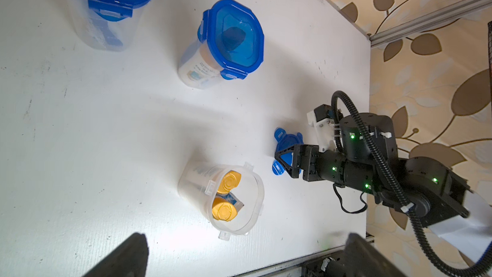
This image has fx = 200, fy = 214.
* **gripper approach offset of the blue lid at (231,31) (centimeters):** 21.2
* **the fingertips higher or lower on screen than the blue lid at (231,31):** lower
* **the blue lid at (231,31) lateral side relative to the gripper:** left
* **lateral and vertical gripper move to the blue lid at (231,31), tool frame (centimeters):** 1.7 left / 7.7 up
